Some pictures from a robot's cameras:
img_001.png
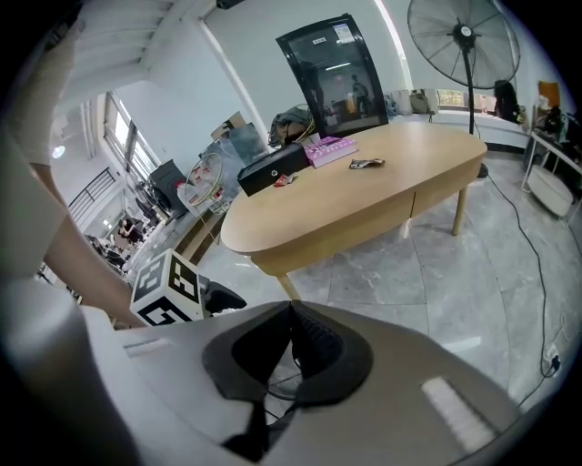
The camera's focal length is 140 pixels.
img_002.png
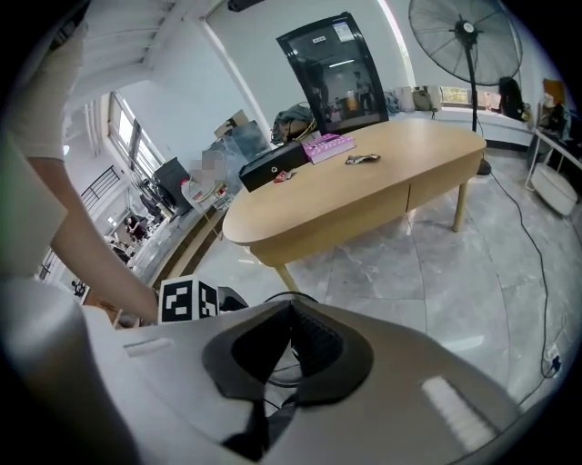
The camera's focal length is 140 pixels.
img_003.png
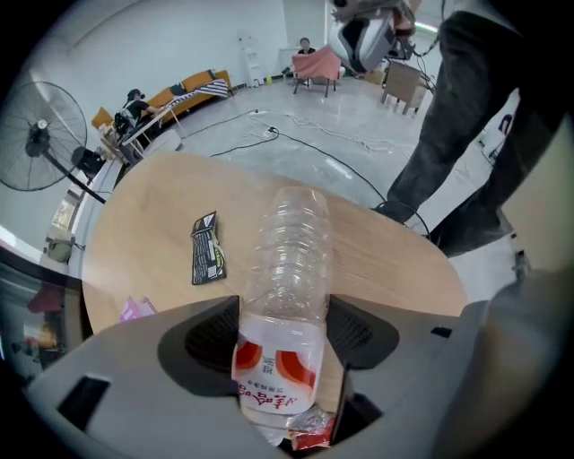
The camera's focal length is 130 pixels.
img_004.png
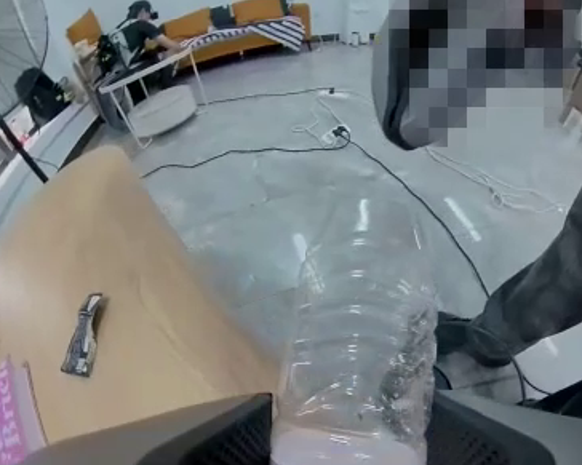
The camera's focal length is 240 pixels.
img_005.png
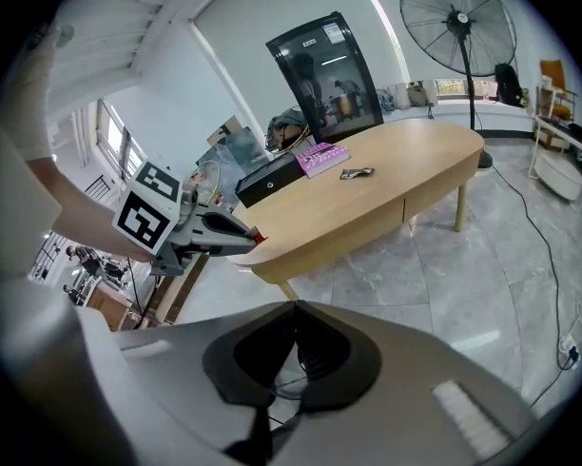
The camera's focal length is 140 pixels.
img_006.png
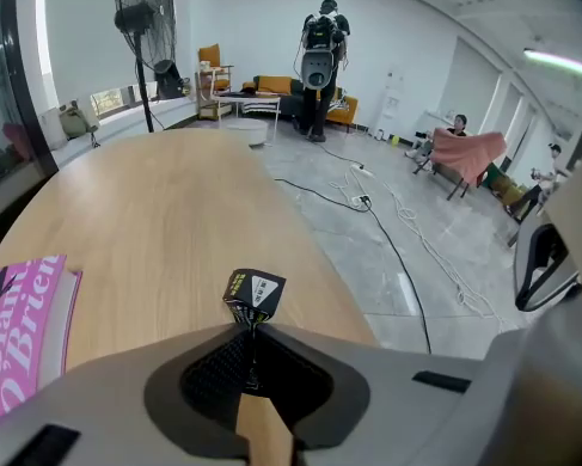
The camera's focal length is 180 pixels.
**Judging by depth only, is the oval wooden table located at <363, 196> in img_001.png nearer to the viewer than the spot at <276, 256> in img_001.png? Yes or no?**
Yes.

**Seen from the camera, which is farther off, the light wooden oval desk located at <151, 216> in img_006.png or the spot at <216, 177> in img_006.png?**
The spot at <216, 177> in img_006.png.

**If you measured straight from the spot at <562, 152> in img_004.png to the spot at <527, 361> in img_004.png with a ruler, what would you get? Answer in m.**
1.597 metres.

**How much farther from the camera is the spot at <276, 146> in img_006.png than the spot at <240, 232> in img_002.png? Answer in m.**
1.332 metres.

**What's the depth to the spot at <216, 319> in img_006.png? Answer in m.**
0.122 metres.

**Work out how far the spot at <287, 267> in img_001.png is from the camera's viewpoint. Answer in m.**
0.334 metres.

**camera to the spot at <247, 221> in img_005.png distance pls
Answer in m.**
0.446 metres.

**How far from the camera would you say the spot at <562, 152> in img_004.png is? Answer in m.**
0.994 metres.

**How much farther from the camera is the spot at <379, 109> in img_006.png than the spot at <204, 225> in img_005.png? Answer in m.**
2.553 metres.

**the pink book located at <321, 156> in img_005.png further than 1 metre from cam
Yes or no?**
No.

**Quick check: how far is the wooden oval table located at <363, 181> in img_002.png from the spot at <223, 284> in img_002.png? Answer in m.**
1.043 metres.

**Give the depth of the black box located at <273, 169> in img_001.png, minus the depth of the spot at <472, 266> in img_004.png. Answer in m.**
-0.216 metres.

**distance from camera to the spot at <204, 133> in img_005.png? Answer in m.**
1.521 metres.

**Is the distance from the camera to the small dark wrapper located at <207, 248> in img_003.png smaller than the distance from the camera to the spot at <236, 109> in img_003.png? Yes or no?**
Yes.

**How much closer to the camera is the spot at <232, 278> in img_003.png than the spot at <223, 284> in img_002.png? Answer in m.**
0.776 metres.

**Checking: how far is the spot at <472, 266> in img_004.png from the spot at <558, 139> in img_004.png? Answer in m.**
1.657 metres.

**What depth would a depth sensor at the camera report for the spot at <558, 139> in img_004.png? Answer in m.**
1.094 metres.

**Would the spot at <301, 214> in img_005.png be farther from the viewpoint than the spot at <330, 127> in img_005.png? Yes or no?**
No.

